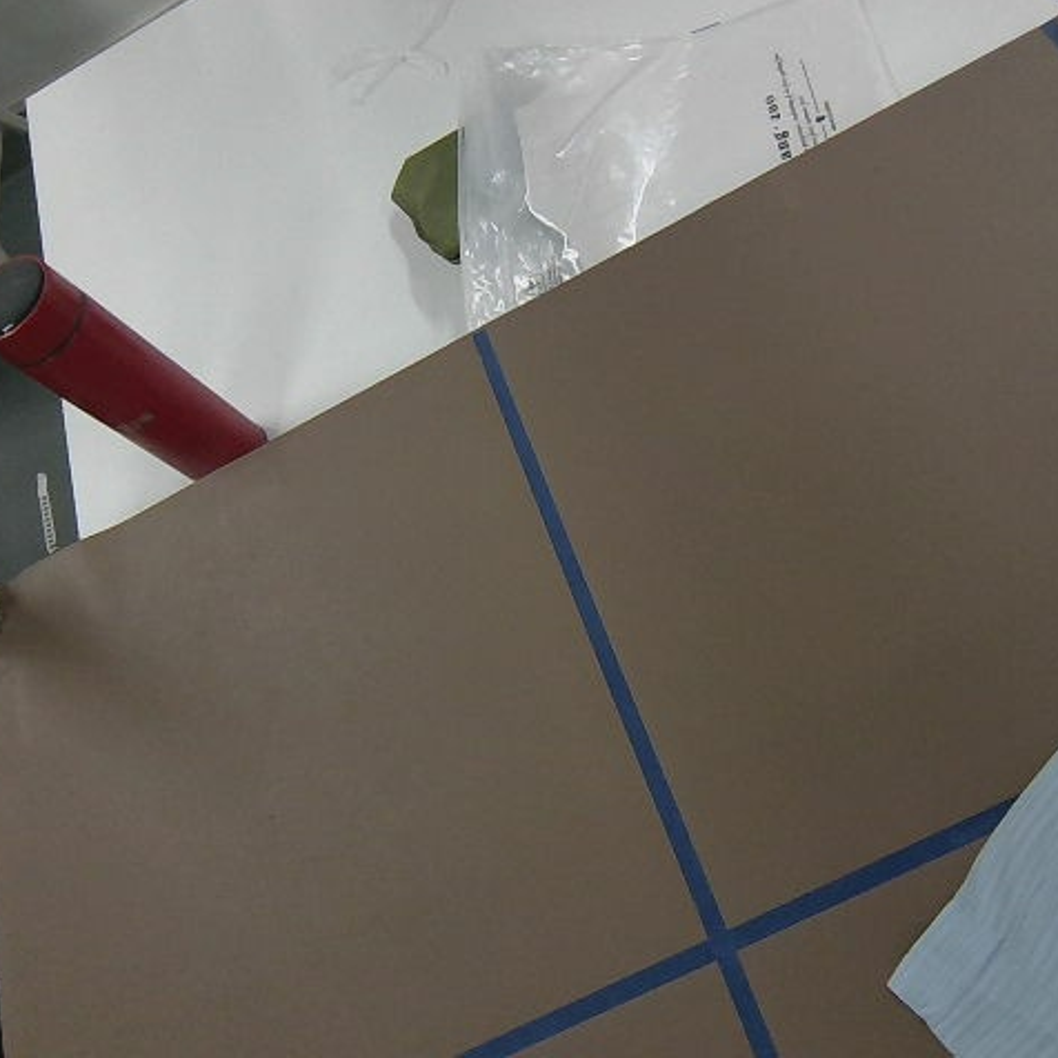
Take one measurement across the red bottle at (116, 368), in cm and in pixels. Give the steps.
True size ≈ 6.0 cm
Endpoints: (87, 409), (141, 336)
Size in the image = √((141 - 87)² + (409 - 336)²) = 91 px
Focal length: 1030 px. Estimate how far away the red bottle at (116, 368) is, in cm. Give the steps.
Distance from the camera = focal length · true size / size in the image = 1030 · 6.0 / 91 = 67.9 cm
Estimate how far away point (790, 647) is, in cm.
52.8
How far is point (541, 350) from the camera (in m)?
0.646
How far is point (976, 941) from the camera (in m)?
0.451
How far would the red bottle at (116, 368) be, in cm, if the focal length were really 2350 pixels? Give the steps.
Distance from the camera = focal length · true size / size in the image = 2350 · 6.0 / 91 = 154.9 cm
